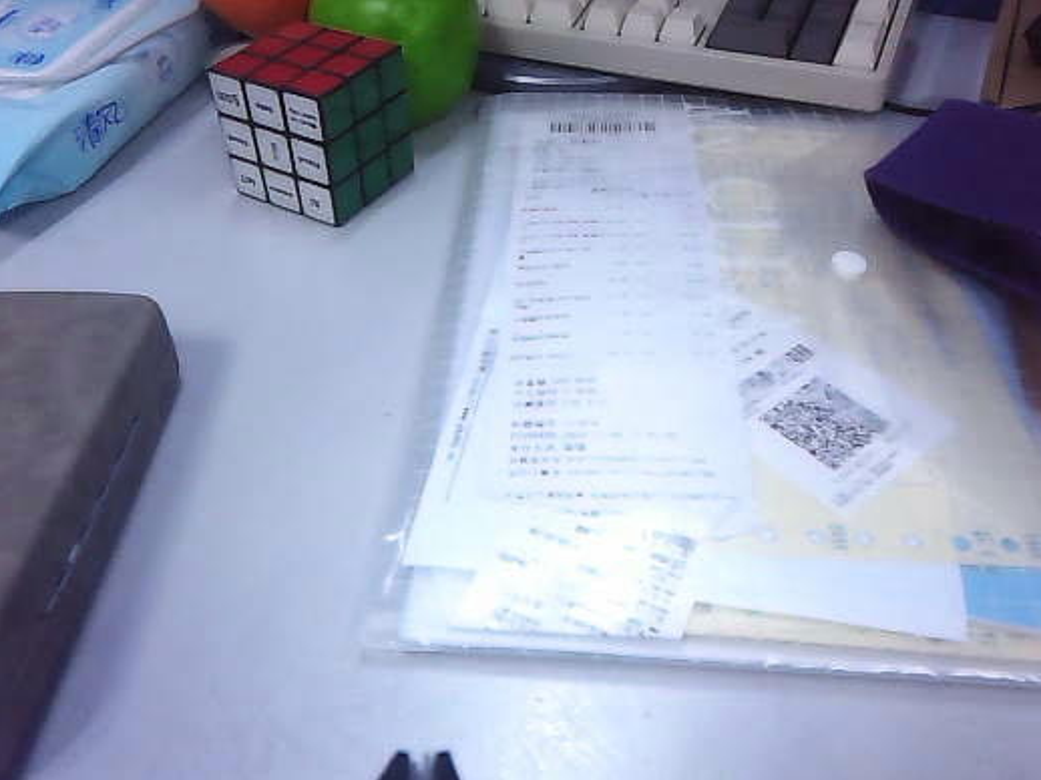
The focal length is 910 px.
Moving the keyboard @ (772,15) which way, right or left, would make it more off-centre in the picture? right
If the keyboard @ (772,15) were shoved to the right across the picture, would it head toward the middle or the edge? the edge
